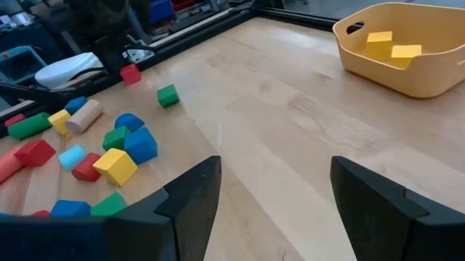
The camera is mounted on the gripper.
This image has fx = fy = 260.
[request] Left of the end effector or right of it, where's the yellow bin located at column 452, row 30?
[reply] right
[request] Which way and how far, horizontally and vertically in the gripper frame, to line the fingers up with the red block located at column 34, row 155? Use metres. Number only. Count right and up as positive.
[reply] -0.331, -0.121
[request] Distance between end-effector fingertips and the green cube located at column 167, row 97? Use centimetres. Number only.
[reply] 33.4
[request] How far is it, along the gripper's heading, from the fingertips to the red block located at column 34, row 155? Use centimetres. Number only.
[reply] 23.3
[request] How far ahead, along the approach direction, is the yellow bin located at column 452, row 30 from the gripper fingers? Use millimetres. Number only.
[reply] 214
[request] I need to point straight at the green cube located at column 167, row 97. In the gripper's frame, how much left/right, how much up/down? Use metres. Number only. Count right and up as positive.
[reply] -0.144, -0.051
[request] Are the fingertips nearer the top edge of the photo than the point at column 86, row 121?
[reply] no
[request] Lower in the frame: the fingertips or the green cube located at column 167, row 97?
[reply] the fingertips
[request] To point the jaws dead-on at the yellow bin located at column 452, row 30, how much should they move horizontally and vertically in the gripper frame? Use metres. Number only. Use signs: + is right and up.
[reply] 0.220, 0.051
